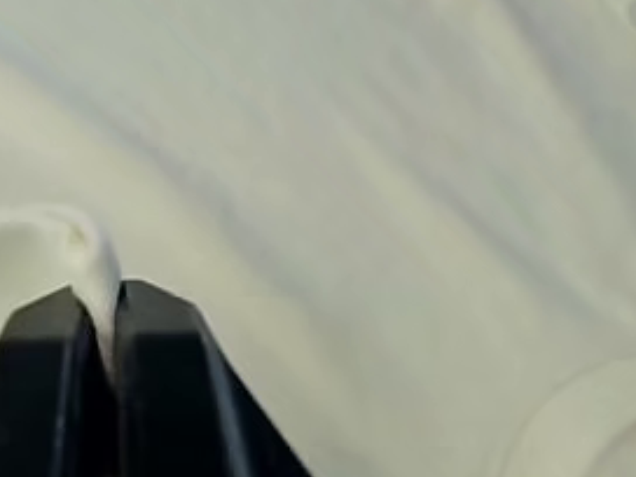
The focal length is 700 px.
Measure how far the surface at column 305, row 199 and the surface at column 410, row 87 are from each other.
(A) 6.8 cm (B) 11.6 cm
A
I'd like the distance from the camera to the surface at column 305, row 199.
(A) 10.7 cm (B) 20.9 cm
B
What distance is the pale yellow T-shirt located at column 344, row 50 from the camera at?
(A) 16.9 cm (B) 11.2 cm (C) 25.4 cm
C
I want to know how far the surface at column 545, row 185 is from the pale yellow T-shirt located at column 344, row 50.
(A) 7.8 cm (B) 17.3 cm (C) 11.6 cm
A
